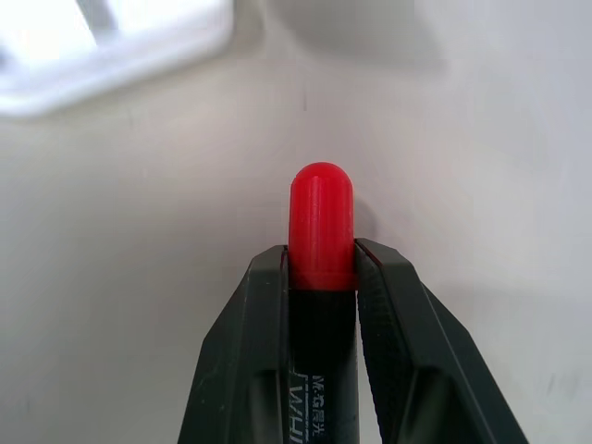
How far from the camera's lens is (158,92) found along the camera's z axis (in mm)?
122

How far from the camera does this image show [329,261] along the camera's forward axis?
0.089 metres

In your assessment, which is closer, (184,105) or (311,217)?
(311,217)

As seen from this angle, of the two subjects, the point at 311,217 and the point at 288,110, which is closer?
the point at 311,217

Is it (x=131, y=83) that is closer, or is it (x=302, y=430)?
(x=302, y=430)

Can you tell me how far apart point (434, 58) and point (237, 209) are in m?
0.100

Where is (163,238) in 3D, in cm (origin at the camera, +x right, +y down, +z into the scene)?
(-3.8, 0.5, 11.0)

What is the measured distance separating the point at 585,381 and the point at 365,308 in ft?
0.323

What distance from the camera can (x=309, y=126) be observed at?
0.419 feet

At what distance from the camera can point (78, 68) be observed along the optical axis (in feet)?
0.347

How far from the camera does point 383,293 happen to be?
7.1cm

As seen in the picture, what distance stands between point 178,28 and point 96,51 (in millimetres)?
25

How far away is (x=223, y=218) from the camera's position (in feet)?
0.373

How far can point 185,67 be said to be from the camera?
12.5 centimetres

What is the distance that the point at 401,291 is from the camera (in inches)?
2.74

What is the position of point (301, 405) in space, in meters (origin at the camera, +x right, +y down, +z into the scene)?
(0.002, 0.042, 0.083)

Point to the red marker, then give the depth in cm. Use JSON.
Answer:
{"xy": [321, 230], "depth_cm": 9.1}

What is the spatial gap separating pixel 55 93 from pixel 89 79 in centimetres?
1.1
